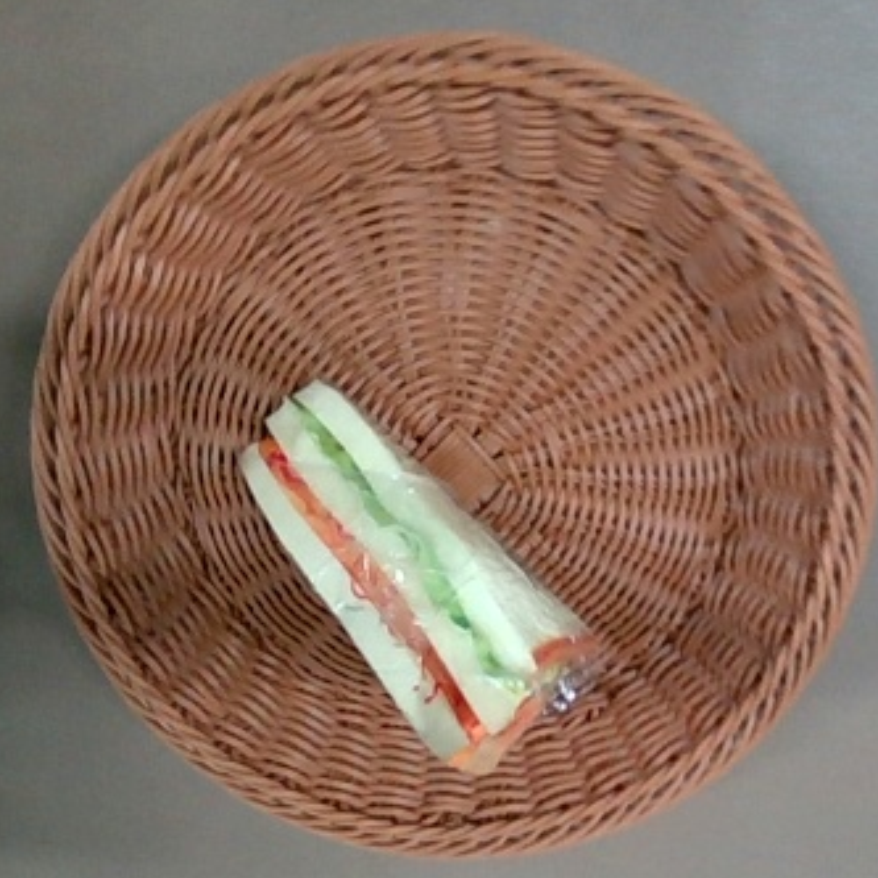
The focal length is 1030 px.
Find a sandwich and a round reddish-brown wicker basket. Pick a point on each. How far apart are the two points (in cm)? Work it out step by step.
Sandwich: pixel (417, 576), depth ≈ 32.5 cm
Round reddish-brown wicker basket: pixel (692, 272), depth ≈ 36.1 cm
Difference in the image plane ≈ 14.3 cm
Depth difference = 36.1 - 32.5 = 3.6 cm
Straight-line distance = √(difference in the image plane² + depth difference²) = √(14.3² + 3.6²) = 14.7 cm
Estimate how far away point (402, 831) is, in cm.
40.1
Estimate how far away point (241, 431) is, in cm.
39.3
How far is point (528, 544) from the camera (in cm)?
40.1
